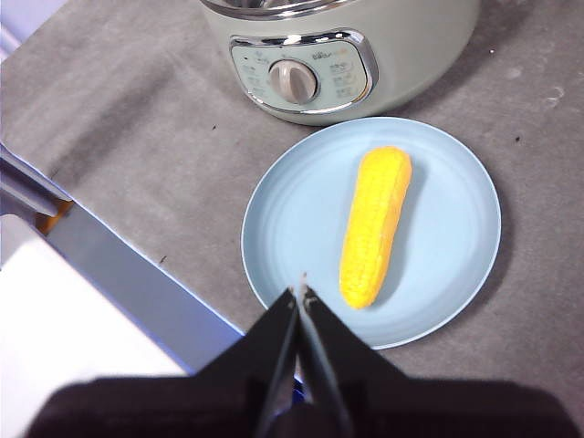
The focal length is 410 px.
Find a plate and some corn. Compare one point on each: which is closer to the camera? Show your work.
Plate: at (297, 213), depth ~ 36.3 cm
Corn: at (384, 175), depth ~ 31.4 cm
Comparison: 31.4 < 36.3
Closer to the camera: corn
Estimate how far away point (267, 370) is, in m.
0.081
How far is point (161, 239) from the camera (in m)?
0.402
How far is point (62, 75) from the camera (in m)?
0.606
